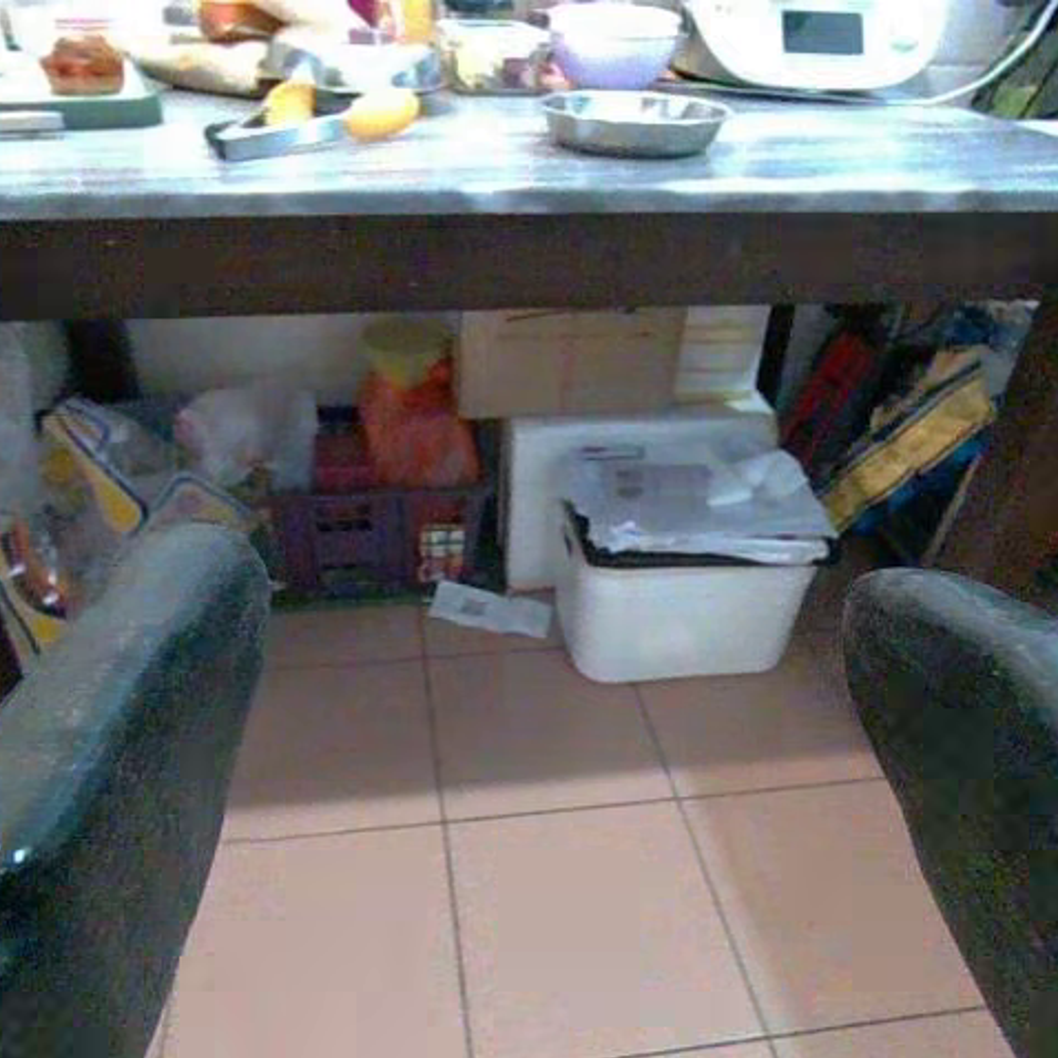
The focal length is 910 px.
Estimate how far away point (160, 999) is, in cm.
7.6
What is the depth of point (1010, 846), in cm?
7.3
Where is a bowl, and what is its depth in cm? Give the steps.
Location: (609, 45)
Edge pixels: (554, 44), (676, 44)
Size in the image = 676 - 554 = 122 px
Actual size: about 12.9 cm
Distance from the camera = focal length * actual size / size in the image = 910 * 12.9 / 122 = 96.2 cm
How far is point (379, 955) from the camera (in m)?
0.917
